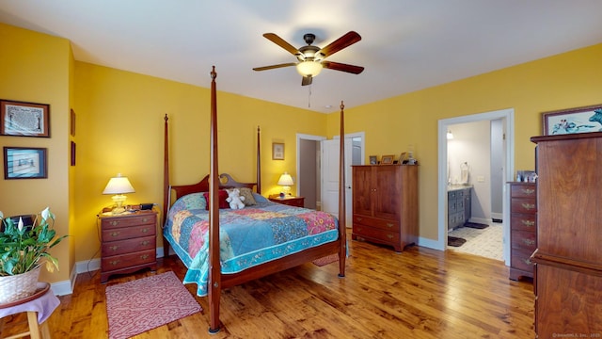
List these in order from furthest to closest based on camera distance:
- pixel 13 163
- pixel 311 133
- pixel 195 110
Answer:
pixel 311 133
pixel 195 110
pixel 13 163

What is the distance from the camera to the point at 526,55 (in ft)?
10.0

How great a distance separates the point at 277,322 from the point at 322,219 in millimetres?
1188

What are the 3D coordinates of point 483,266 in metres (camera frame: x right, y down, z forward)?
(2.47, 1.31, 3.41)

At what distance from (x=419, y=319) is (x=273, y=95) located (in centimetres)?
395

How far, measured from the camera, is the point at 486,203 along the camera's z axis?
5973 millimetres

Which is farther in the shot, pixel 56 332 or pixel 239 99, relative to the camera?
pixel 239 99

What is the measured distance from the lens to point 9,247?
148cm

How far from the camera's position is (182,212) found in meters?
3.36

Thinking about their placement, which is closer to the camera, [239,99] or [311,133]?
[239,99]

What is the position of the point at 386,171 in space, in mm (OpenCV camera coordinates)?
(1436, 40, 4242)

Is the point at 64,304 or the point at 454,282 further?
the point at 454,282

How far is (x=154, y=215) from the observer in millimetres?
3242

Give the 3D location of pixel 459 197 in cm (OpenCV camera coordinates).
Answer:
(352, 62, 558)

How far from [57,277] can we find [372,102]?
5.31 meters

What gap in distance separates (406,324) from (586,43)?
3.59 metres

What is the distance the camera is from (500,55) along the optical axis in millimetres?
3039

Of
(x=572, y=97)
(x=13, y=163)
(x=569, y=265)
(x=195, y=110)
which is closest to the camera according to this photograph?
(x=569, y=265)

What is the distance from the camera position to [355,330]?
2.06 m

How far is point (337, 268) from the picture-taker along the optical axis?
3363 millimetres

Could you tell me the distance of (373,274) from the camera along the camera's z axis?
3.16 m

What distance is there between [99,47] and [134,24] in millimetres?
825

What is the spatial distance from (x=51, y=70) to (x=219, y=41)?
5.76 feet
